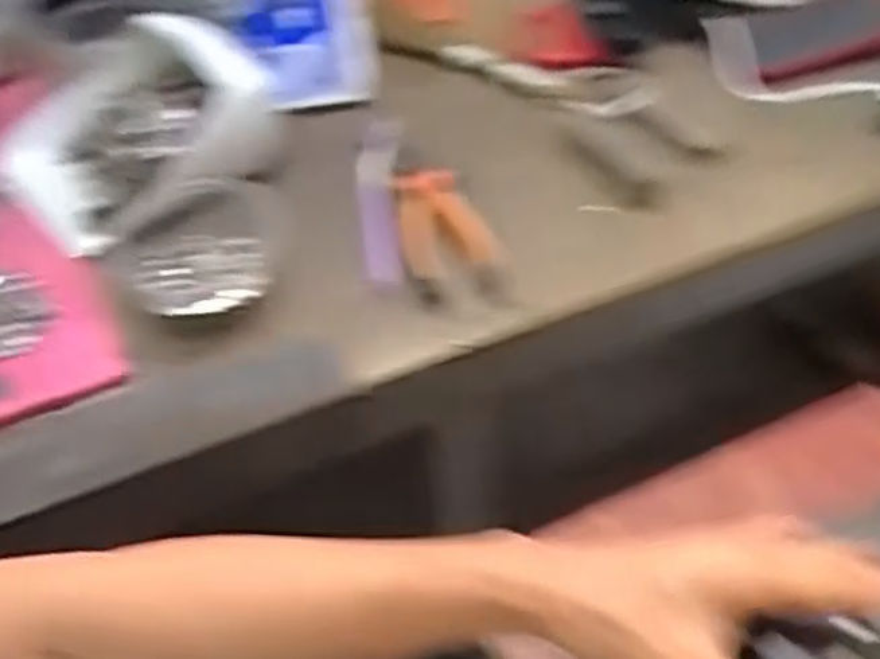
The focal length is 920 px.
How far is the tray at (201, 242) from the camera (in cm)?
60.4
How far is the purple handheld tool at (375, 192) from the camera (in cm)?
66.3
